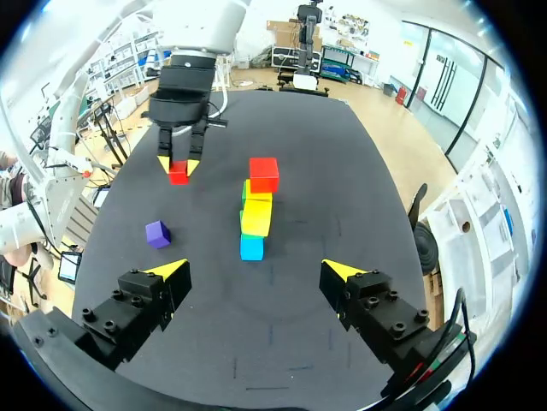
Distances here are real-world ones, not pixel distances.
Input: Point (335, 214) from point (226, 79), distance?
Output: About 120.5 in, straight-line.
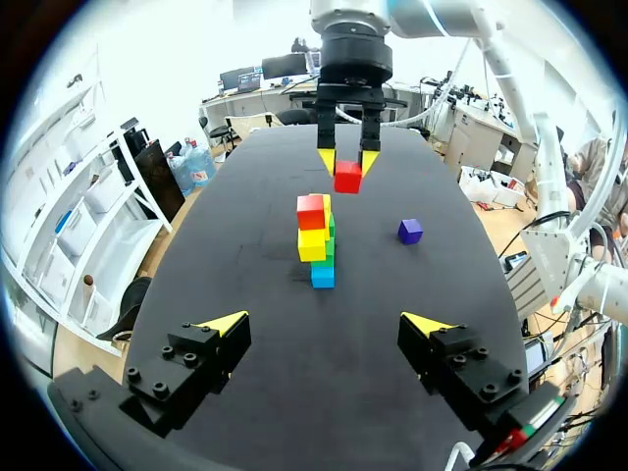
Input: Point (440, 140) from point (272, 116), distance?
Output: About 84.7 in, straight-line.
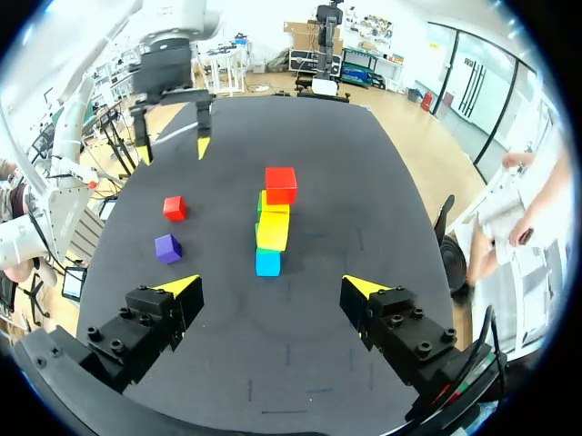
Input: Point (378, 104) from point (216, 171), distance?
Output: About 129.8 in, straight-line.
